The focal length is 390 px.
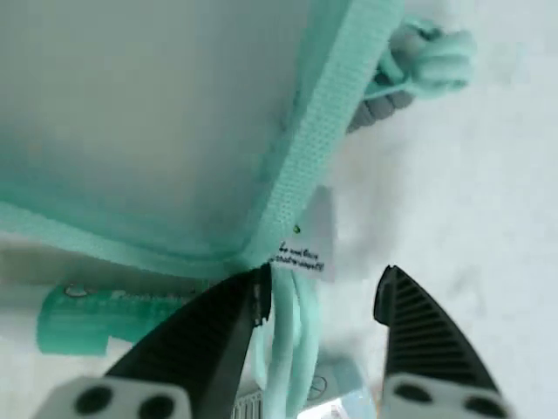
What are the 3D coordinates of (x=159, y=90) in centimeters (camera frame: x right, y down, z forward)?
(-3.7, -3.4, 11.2)

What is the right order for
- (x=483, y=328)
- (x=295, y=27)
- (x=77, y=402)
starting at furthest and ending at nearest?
(x=483, y=328) → (x=295, y=27) → (x=77, y=402)

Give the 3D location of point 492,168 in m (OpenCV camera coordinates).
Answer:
(0.067, -0.013, 0.128)

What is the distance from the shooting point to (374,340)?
0.490ft

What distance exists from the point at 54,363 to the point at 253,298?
0.080 m

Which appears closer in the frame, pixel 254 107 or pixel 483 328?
pixel 254 107

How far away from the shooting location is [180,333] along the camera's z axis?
9.7cm

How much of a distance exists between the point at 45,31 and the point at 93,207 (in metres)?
0.051

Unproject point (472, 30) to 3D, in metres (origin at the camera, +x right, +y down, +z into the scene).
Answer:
(0.054, -0.052, 0.114)

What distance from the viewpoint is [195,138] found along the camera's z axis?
0.118 meters

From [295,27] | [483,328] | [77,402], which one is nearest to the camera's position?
[77,402]

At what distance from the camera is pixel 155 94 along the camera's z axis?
0.370 ft

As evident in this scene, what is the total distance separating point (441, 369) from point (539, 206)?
0.266 feet

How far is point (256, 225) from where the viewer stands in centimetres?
12.6

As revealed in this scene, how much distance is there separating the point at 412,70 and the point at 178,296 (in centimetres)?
10.8

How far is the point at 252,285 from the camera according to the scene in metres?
0.129

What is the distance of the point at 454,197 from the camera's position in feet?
0.429

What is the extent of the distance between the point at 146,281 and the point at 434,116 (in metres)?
0.111

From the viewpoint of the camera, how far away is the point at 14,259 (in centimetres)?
13.0

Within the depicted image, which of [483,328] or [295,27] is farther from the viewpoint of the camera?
[483,328]

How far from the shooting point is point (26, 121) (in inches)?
4.46

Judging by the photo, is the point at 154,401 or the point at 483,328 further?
the point at 483,328

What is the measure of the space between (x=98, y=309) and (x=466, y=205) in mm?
125
